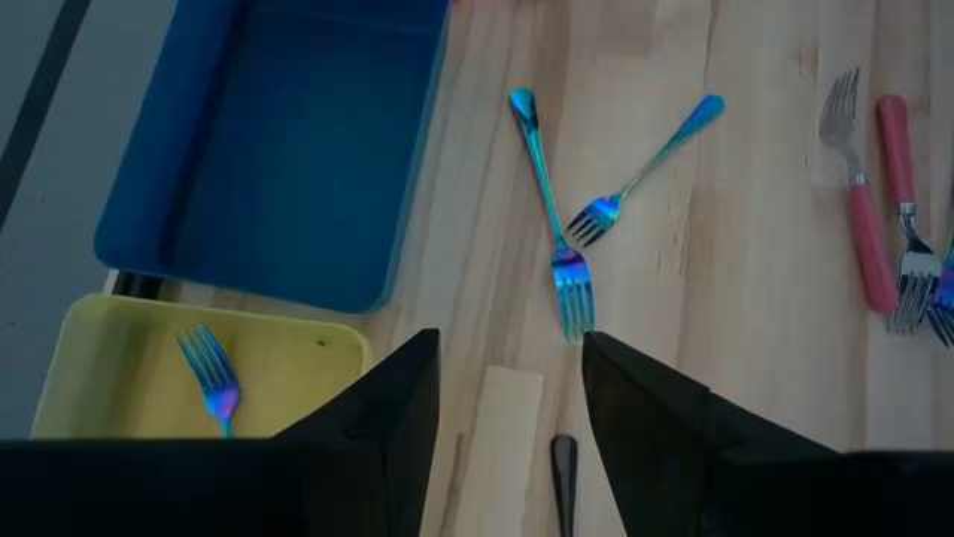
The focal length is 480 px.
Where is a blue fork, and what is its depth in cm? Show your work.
Position in the image: (206, 358)
Edges: (193, 329), (231, 415)
Apparent size = sqrt((231 - 193)**2 + (415 - 329)**2) = 94 px
Physical size ~ 6.8 cm
Depth = focal length * physical size / apparent size = 480 * 6.8 / 94 = 34.7 cm
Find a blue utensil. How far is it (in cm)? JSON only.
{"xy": [594, 221], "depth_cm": 36.5}
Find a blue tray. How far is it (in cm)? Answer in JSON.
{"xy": [263, 193], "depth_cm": 36.9}
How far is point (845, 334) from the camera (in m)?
0.355
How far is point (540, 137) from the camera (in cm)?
38.2
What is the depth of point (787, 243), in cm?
36.8
